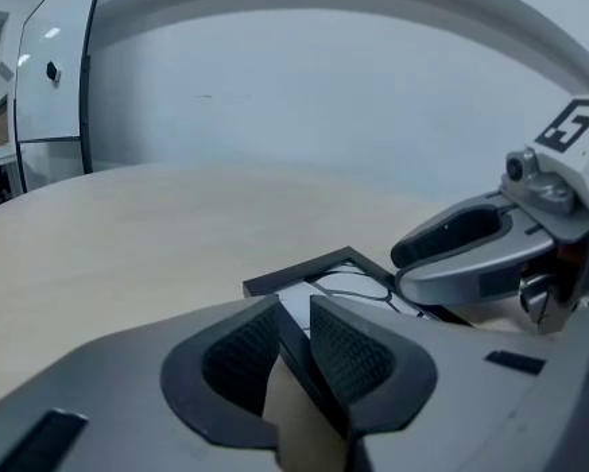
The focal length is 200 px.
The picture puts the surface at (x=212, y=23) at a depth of 480 millimeters.
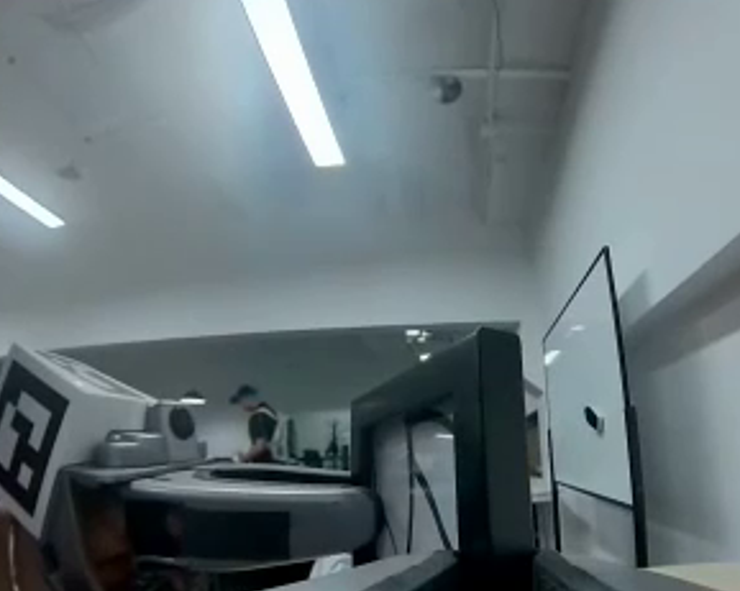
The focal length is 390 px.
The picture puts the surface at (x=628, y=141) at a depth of 1217 millimeters.
